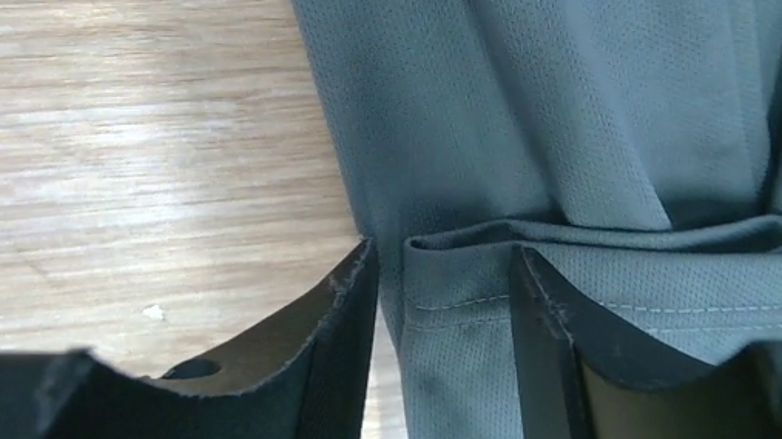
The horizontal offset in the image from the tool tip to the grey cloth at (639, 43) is 4.5 cm to the right.
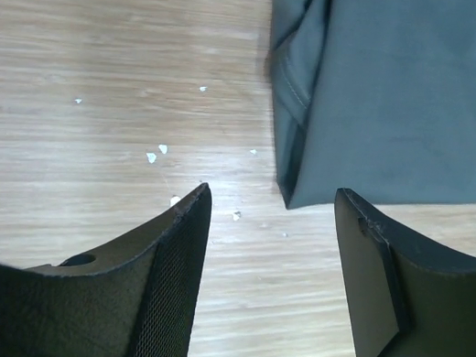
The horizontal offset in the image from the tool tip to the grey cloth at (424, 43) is 10.5 cm to the right.
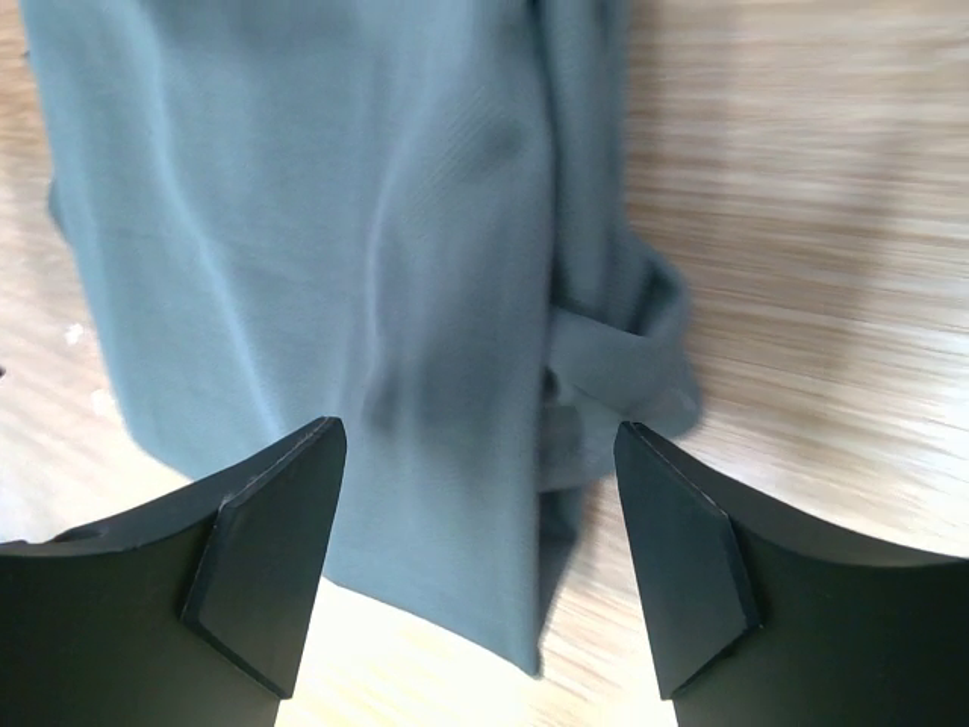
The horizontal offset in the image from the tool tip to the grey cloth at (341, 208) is 3.7 cm to the left.
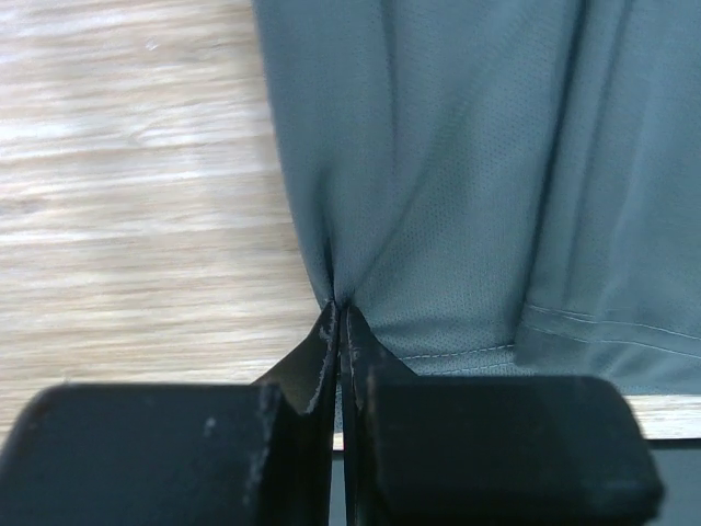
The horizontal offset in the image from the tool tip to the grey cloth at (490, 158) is 4.5 cm to the right.
